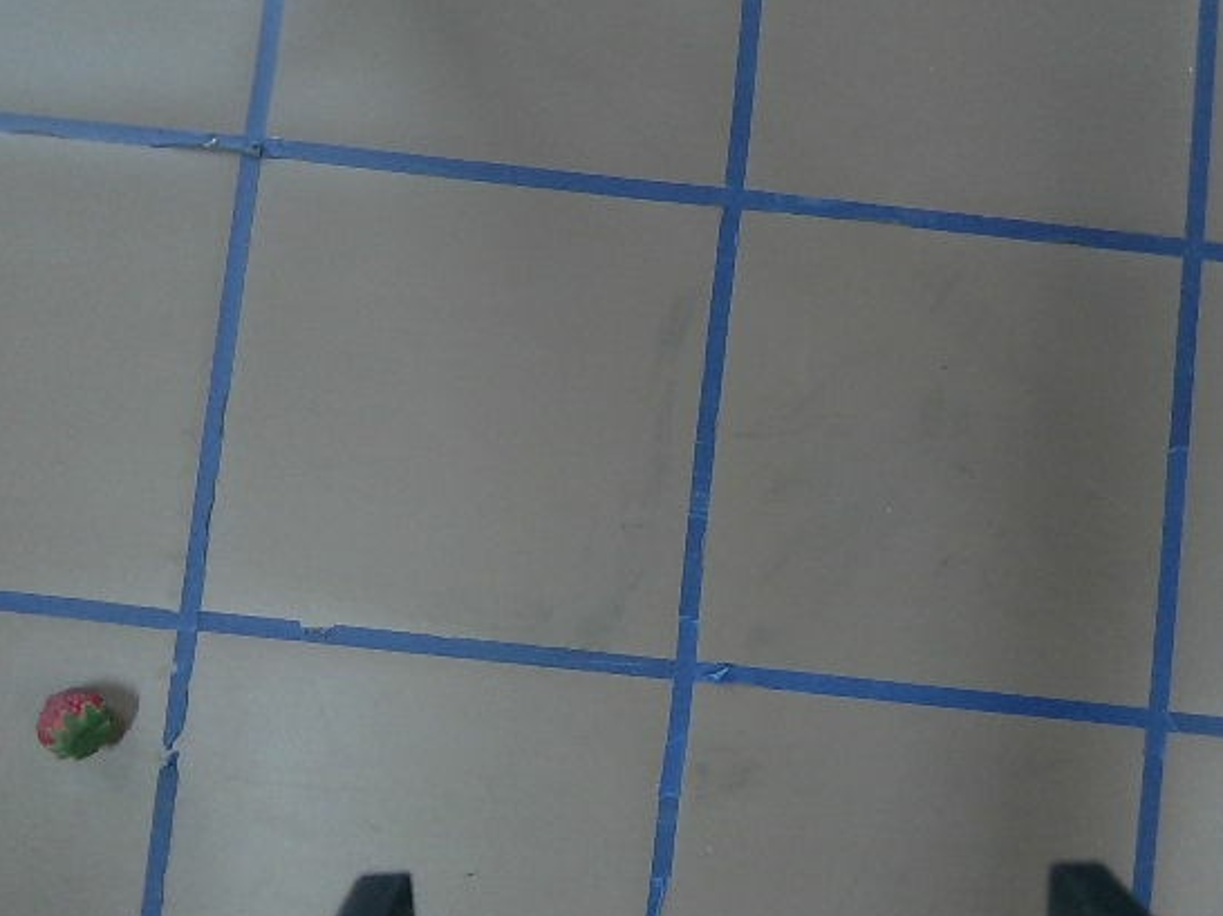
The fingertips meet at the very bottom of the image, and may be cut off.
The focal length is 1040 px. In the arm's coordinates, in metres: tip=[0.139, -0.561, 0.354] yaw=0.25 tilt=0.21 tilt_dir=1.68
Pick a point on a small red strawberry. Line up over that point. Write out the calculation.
Small red strawberry: pixel (77, 722)
Spot straight below the gripper: (659, 713)
Offset right in the image ≈ -0.269 m
Offset up in the image ≈ 0.003 m
Image right, in the arm's axes = (cos(yaw), sin(yaw)) = (cos(0.25), sin(0.25)) = (0.969, 0.247)
Image up, in the arm's axes = (-sin(yaw), cos(yaw)) = (-0.247, 0.969)
Move = offset right * image right + offset up * image up = -0.269 * (0.969, 0.247) + 0.003 * (-0.247, 0.969) = (-0.261, -0.064) m
Target = tip + move = (0.139, -0.561) + (-0.261, -0.064) = (-0.122, -0.625) m
Distance to move = sqrt((-0.261)^2 + (-0.064)^2) = 0.269 m
Lined up to begin with (within 0.02 m)? 0.269 >= 0.02, so no
